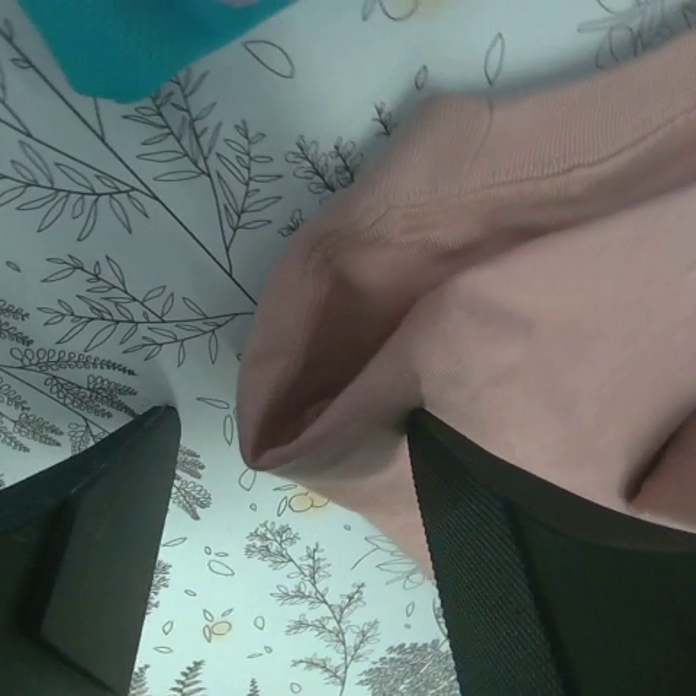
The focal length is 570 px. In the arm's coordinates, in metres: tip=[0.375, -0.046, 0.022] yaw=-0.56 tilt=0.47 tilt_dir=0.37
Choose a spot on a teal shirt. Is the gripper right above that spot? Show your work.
Teal shirt: pixel (116, 50)
Where the gripper would land: (287, 421)
Error right in the image ~ -0.031 m
Error up in the image ~ 0.088 m
Image right, in the arm's axes = (cos(yaw), sin(yaw)) = (cos(-0.56), sin(-0.56)) = (0.847, -0.531)
Image up, in the arm's axes = (-sin(yaw), cos(yaw)) = (0.531, 0.847)
Move = error right * image right + error up * image up = -0.031 * (0.847, -0.531) + 0.088 * (0.531, 0.847) = (0.020, 0.091) m
New position = tip + move = (0.375, -0.046) + (0.020, 0.091) = (0.395, 0.045) m
Distance to move = sqrt(0.020**2 + 0.091**2) = 0.093 m
Lined up (within 0.02 m)? 0.093 >= 0.02, so no
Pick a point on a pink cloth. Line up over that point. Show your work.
Pink cloth: pixel (541, 274)
Where the gripper would land: (287, 421)
Error right in the image ~ 0.062 m
Error up in the image ~ 0.038 m
Image right, in the arm's axes = (cos(yaw), sin(yaw)) = (cos(-0.56), sin(-0.56)) = (0.847, -0.531)
Image up, in the arm's axes = (-sin(yaw), cos(yaw)) = (0.531, 0.847)
Move = error right * image right + error up * image up = 0.062 * (0.847, -0.531) + 0.038 * (0.531, 0.847) = (0.073, -0.001) m
New position = tip + move = (0.375, -0.046) + (0.073, -0.001) = (0.448, -0.047) m
Distance to move = sqrt(0.073**2 + (-0.001)**2) = 0.073 m
Already lined up (within 0.02 m)? 0.073 >= 0.02, so no
